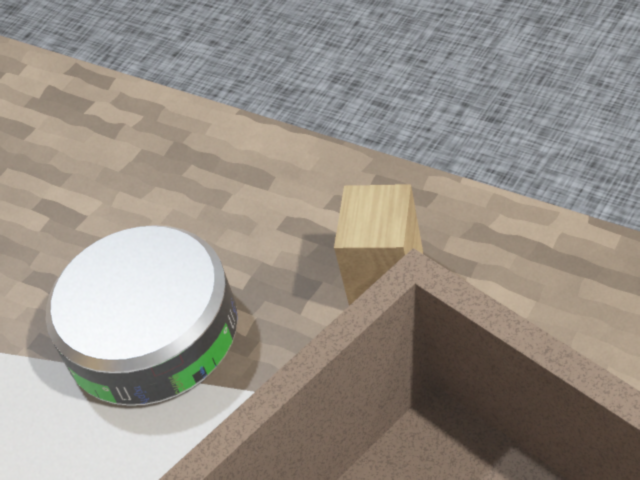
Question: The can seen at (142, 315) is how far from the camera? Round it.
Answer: 23 inches.

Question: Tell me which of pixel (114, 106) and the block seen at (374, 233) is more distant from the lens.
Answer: Pixel (114, 106).

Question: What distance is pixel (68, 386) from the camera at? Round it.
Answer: 24 inches.

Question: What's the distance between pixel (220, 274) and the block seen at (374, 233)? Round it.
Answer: 3 inches.

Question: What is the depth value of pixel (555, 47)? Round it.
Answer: 69 inches.

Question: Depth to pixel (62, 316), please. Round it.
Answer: 23 inches.

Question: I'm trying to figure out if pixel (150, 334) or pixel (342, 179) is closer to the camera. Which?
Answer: Pixel (150, 334).

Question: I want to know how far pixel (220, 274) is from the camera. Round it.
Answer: 23 inches.

